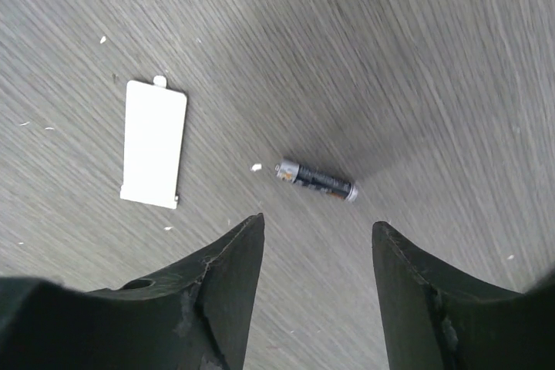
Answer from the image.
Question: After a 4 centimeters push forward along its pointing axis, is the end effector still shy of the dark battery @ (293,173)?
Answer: No

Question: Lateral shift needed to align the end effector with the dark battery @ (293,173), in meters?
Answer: 0.012 to the left

